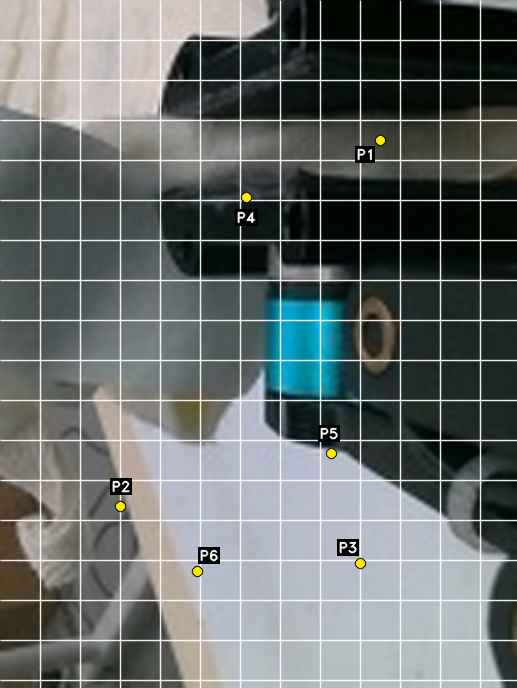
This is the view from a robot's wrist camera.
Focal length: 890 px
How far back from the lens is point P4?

approximately 8.6 centimeters

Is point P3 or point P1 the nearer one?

point P1

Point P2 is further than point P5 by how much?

approximately 177.9 centimeters

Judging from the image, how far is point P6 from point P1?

approximately 38.8 centimeters

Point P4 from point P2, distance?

approximately 212.0 centimeters

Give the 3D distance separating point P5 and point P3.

approximately 4.3 centimeters

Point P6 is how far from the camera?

approximately 45.7 centimeters

